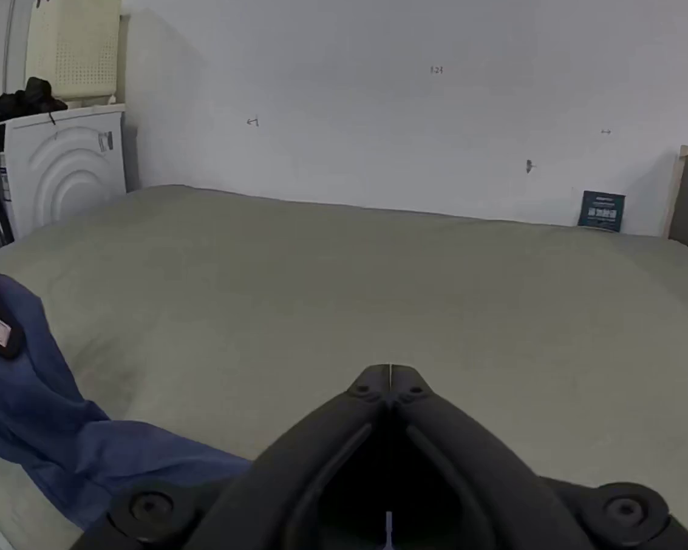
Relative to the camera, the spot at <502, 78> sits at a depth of 34.5 inches.
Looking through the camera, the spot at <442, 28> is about 33.7 inches away.
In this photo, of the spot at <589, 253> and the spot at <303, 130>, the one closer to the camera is the spot at <589, 253>.
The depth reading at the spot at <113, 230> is 33.1 inches.
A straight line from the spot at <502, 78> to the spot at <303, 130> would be 27.2 inches long.
